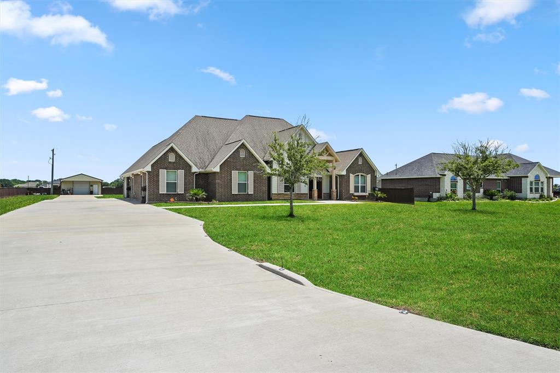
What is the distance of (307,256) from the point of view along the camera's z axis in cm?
912

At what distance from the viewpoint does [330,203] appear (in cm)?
2912

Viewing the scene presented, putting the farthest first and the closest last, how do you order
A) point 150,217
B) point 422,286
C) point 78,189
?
point 78,189 → point 150,217 → point 422,286

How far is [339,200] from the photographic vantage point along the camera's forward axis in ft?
115

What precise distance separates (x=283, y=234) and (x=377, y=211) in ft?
32.1

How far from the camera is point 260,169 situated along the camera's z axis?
33562mm

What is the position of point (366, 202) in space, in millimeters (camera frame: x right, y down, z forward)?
(7217, 1306, 32219)

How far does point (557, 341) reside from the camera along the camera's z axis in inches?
177

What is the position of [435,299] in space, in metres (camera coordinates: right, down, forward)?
(2.43, 1.77, 6.02)

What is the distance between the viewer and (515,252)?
9734 mm

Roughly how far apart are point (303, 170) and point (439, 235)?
8095 mm

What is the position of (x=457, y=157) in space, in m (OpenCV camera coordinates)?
(11.79, -1.94, 25.55)

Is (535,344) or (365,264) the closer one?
(535,344)

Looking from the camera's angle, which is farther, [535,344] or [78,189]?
[78,189]

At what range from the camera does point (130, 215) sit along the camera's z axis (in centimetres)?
1909

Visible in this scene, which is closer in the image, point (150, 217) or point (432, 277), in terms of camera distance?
point (432, 277)

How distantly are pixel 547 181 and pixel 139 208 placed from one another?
49.0 m

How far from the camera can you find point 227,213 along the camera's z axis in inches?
789

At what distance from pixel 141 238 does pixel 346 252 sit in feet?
20.5

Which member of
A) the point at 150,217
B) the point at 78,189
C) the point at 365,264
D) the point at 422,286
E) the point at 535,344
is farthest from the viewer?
the point at 78,189

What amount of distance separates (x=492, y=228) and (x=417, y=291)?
966cm

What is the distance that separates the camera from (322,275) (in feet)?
24.1

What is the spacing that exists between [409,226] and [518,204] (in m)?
18.3
